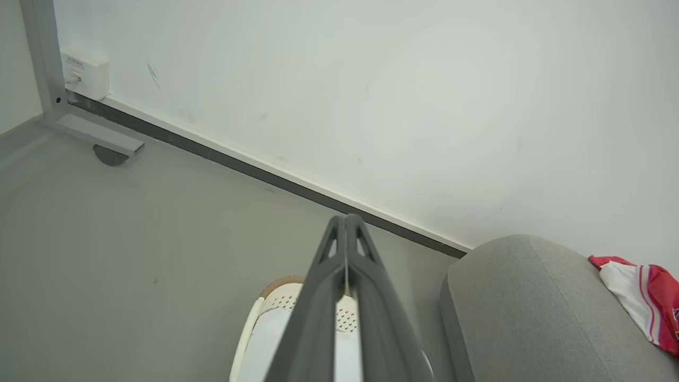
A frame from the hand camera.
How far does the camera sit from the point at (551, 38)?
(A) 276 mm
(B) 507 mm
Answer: (B) 507 mm
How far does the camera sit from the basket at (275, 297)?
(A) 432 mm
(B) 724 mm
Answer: (A) 432 mm
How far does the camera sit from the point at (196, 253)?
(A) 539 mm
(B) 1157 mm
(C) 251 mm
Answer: (A) 539 mm
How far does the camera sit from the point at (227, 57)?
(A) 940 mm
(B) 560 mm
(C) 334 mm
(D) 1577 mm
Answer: (B) 560 mm
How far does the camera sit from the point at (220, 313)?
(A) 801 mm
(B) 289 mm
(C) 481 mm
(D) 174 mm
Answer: (C) 481 mm
